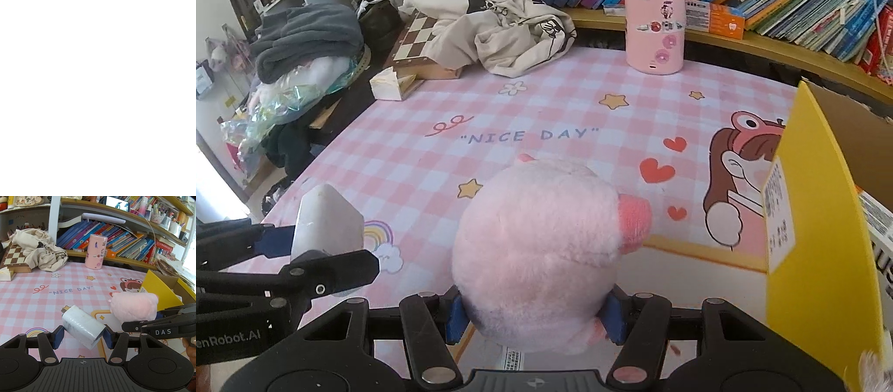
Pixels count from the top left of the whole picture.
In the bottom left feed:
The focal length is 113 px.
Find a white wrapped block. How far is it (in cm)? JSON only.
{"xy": [82, 327], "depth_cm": 12.2}
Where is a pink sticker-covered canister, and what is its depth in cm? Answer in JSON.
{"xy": [95, 251], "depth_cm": 47.5}
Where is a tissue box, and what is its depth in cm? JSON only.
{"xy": [3, 274], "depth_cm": 34.9}
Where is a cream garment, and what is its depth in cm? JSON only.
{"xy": [38, 248], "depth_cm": 40.1}
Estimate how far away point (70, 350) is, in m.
0.22
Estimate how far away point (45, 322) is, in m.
0.26
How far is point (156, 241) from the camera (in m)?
0.61
